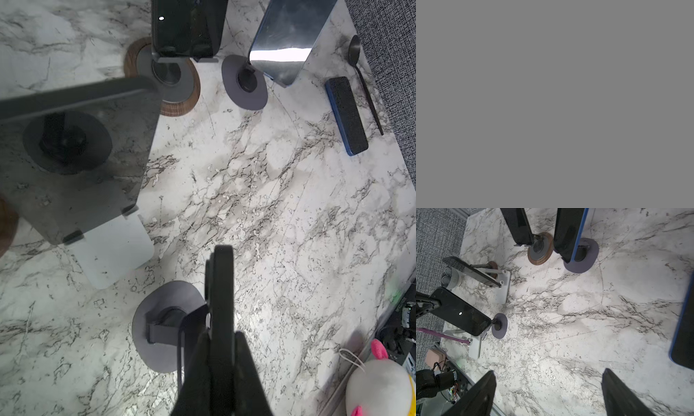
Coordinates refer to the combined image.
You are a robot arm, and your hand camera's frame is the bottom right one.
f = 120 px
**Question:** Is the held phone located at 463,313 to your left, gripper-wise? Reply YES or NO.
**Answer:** YES.

